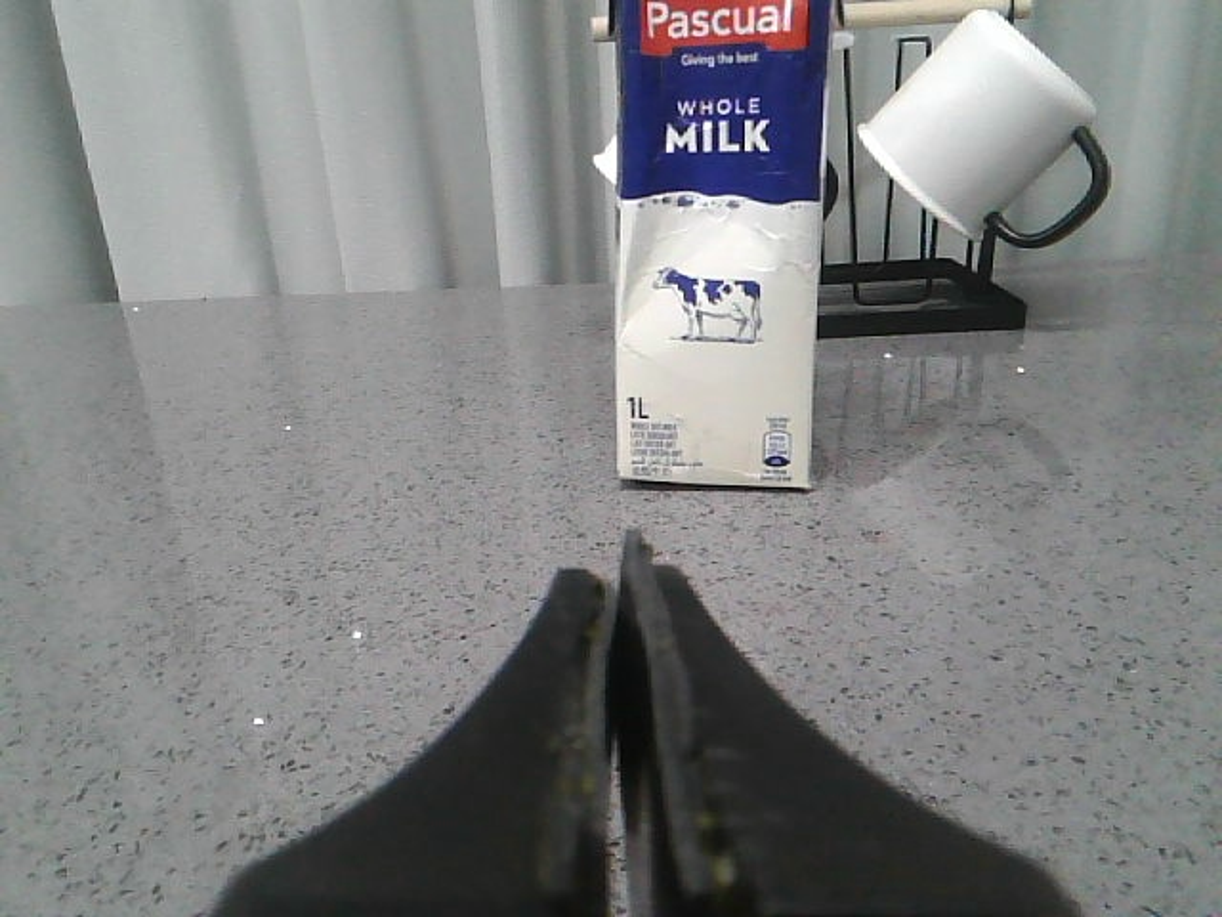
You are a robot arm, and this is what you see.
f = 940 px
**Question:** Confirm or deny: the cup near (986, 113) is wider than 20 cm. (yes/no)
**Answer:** no

